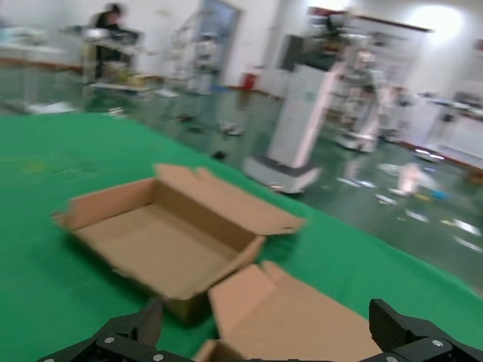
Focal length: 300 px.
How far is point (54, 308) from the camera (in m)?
0.335
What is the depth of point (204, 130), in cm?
420.0
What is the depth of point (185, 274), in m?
0.438
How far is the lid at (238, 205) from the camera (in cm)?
63.0
